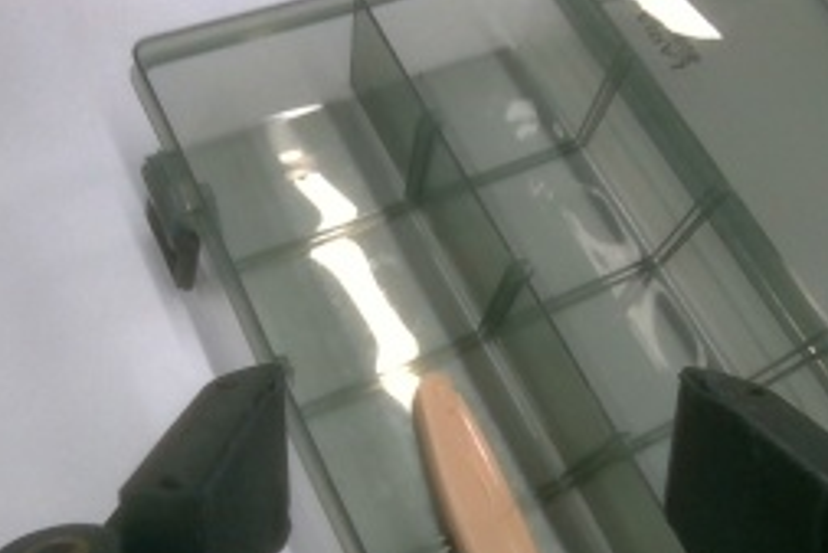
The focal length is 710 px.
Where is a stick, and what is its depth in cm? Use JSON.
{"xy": [492, 518], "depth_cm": 18.0}
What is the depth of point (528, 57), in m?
0.246
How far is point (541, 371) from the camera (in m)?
0.187
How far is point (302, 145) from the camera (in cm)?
22.3
